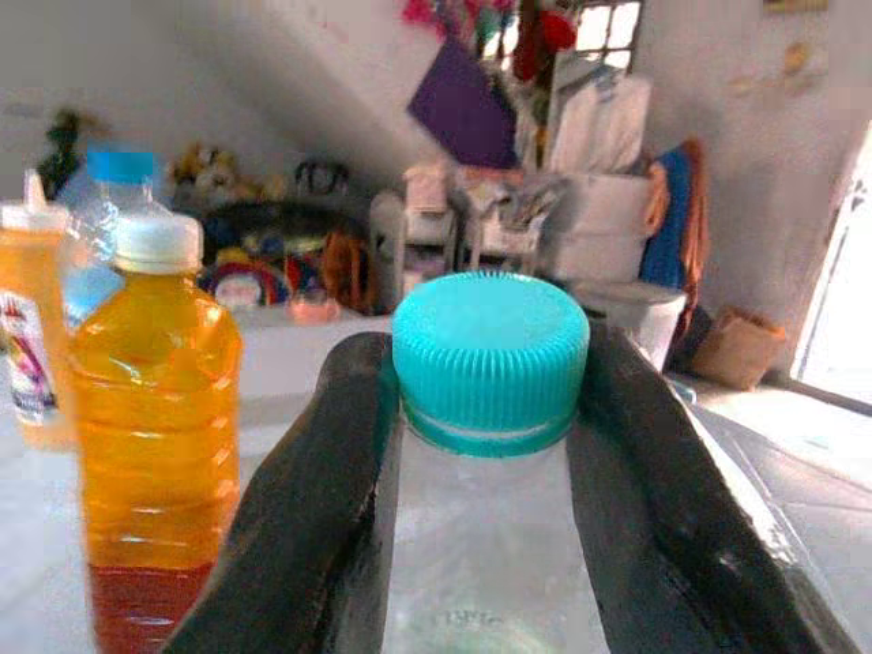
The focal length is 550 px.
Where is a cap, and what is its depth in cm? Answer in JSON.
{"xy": [491, 359], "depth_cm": 7.4}
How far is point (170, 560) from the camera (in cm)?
20.9
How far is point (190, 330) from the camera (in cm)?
19.4
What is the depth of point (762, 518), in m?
0.061
